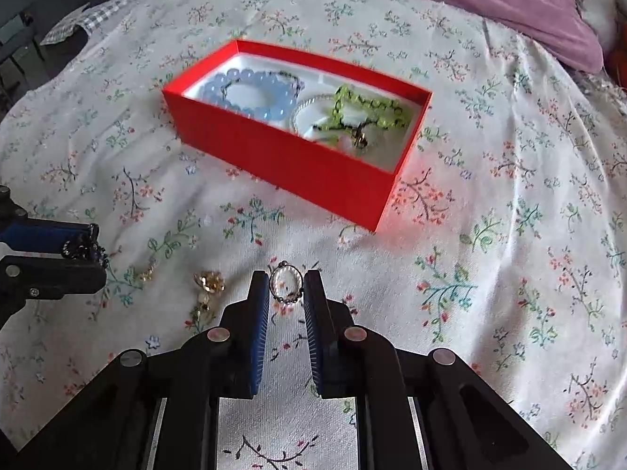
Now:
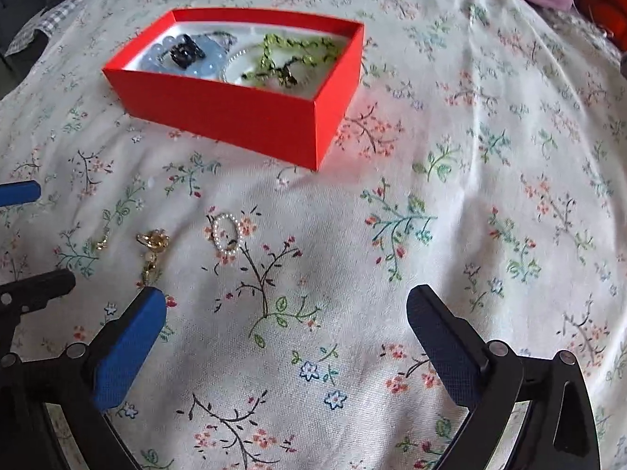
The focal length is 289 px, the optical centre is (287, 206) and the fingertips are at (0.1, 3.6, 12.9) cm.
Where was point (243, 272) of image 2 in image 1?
[300, 325]
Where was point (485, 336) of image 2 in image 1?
[506, 394]
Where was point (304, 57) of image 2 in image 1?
[378, 121]
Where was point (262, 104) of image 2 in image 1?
[336, 164]
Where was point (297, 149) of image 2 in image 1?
[360, 210]
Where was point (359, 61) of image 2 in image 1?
[421, 126]
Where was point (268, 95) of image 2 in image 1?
[344, 157]
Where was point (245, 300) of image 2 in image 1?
[302, 351]
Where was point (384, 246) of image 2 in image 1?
[432, 310]
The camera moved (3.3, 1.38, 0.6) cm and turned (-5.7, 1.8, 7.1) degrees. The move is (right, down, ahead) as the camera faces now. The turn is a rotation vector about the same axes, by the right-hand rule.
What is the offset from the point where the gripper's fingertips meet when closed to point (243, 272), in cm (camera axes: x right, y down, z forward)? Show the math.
Same point in image 1: (300, 325)
Lens distortion: small
With the camera's turn undone = (300, 325) rotated by (5.7, -1.8, -7.1) degrees = (303, 291)
Shift in x = 303 - 243 = 60 px
Pixels from centre = 303 - 287 = 16 px
Depth = (focal length * move right - pixels from centre * move ahead) / shift = (289 * 3.3 - 16 * 0.6) / 60 = (953.7 - 9.6) / 60 = 944.1 / 60 = 15.7 cm
Right of the camera ~ -2.5 cm
Down from the camera ~ 3.7 cm
Offset = (right, down, depth) - fingertips = (-2.5, 3.7, 15.7) - (0.1, 3.6, 12.9) = (-2.6, 0.1, 2.8) cm
Between the fingers? no
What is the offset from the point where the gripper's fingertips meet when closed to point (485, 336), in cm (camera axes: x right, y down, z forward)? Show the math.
Same point in image 1: (506, 394)
Lens distortion: too large to triangulate
Depth ~ 11.1 cm
Right of the camera ~ 10.1 cm
Down from the camera ~ 6.6 cm
Offset = (right, down, depth) - fingertips = (10.1, 6.6, 11.1) - (0.1, 3.6, 12.9) = (10.0, 3.0, -1.8) cm
Between the fingers? no
